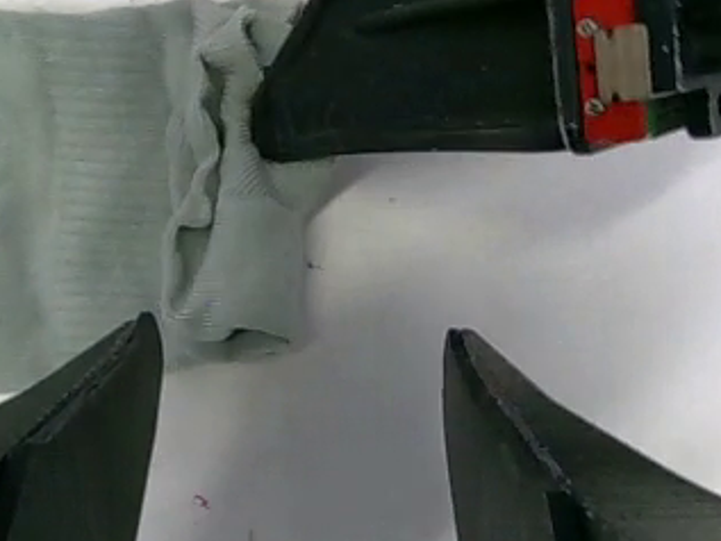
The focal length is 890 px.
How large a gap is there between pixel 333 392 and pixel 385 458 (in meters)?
0.019

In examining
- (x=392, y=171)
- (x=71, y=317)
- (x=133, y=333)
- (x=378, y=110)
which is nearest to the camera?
(x=133, y=333)

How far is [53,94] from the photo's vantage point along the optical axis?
19.0cm

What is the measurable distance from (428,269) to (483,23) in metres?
0.075

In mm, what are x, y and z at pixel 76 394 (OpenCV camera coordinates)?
(-35, 15, 108)

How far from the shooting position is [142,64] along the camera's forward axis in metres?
0.196

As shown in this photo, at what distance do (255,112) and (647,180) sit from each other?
102 mm

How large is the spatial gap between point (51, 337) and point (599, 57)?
0.127m

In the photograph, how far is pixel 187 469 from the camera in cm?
19.1

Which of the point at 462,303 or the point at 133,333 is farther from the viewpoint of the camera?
the point at 462,303

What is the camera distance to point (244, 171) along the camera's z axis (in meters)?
0.193

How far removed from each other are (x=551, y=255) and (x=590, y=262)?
0.010 meters

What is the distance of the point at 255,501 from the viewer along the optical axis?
19.4 centimetres

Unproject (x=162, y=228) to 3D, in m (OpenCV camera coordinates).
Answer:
(-0.043, -0.009, 0.194)

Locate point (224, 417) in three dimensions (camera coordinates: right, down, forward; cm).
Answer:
(-3.0, 3.2, 19.4)

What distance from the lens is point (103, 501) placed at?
0.374 feet

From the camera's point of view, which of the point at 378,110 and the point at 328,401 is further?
the point at 328,401

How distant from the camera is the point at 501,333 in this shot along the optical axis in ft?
0.693

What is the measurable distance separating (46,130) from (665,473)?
14.9cm

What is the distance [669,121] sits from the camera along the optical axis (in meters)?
0.116

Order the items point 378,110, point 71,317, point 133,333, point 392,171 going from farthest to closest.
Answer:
point 392,171 > point 71,317 > point 378,110 > point 133,333

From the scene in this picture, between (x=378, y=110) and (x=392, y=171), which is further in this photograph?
(x=392, y=171)

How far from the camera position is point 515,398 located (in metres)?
0.109
